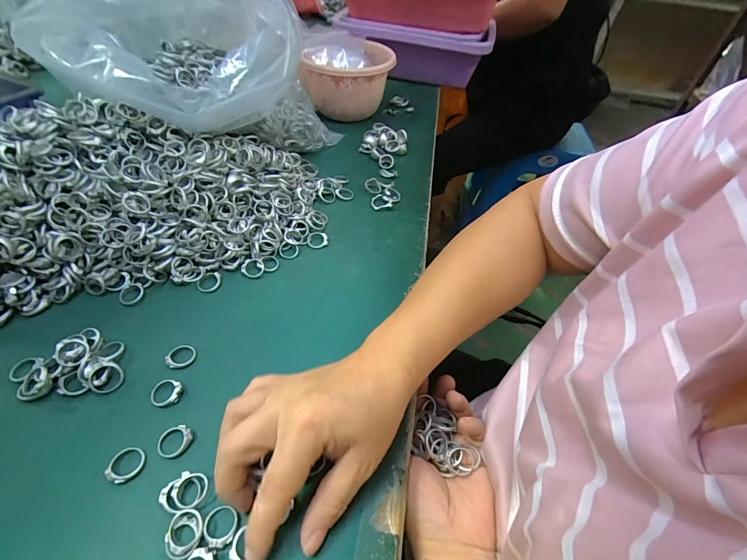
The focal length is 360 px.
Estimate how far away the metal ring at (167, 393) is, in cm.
26.5
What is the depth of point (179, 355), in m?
0.284
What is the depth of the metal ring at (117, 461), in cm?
23.1
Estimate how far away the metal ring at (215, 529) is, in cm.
21.2
